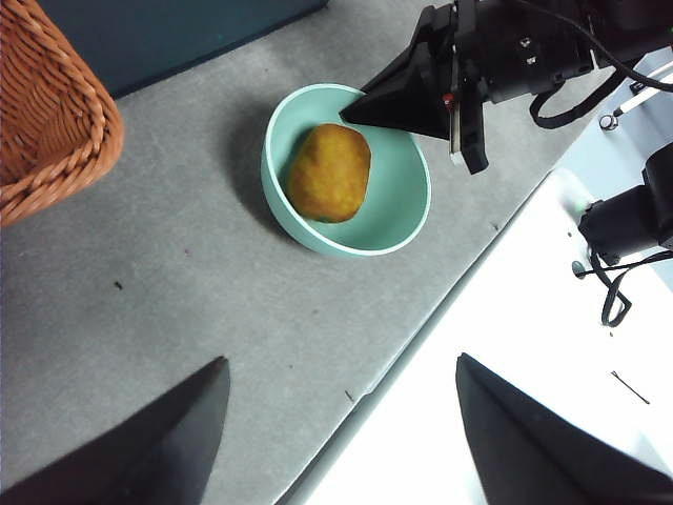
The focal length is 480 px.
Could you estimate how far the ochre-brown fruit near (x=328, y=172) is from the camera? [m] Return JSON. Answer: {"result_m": 0.313}
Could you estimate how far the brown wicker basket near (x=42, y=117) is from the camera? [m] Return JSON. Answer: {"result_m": 0.251}
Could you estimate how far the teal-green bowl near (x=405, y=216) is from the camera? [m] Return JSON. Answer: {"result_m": 0.334}
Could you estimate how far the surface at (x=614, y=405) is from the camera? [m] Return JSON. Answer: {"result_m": 0.443}
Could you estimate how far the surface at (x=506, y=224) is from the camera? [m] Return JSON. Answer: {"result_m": 0.455}
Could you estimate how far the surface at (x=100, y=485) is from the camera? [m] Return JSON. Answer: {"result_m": 0.070}
